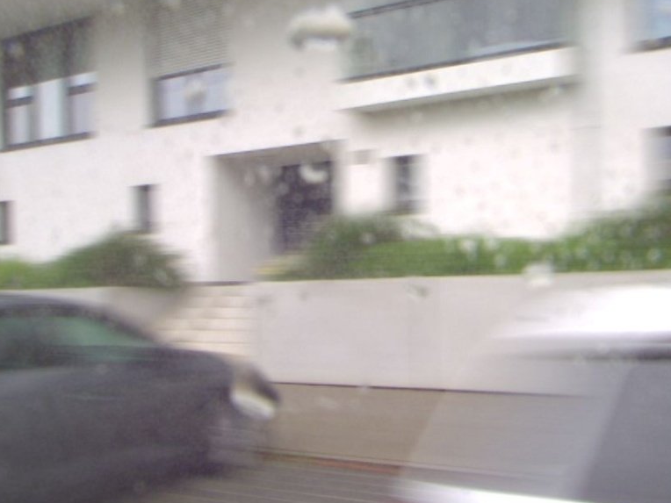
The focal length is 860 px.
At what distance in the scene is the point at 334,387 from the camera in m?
10.7

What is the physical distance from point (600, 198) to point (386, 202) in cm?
330

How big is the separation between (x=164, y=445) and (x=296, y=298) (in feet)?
18.3

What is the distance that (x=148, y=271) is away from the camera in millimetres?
14054

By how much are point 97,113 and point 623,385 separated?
1601cm

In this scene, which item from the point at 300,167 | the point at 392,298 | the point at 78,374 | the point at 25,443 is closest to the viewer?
the point at 25,443

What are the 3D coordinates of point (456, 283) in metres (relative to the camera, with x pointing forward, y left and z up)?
(10.09, -1.41, -0.36)

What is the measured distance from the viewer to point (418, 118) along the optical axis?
13237 mm

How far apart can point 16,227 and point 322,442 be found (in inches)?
510

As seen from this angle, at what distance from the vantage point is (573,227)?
10167mm

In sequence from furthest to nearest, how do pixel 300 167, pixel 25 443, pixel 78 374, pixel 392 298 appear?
pixel 300 167 > pixel 392 298 > pixel 78 374 > pixel 25 443

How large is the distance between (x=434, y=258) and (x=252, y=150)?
18.1ft

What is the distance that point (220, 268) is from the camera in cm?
1552

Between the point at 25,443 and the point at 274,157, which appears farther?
the point at 274,157

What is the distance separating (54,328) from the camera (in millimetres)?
5297

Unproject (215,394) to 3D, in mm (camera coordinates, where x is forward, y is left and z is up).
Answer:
(6270, 881, -1013)

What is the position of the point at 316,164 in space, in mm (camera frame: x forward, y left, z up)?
(17114, 376, 1640)

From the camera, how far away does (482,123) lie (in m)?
12.7

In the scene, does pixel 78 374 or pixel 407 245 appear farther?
pixel 407 245

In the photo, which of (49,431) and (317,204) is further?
(317,204)

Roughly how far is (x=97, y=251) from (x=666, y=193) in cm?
863

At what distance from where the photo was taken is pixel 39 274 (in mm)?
14411

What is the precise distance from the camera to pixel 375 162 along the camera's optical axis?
44.7 feet
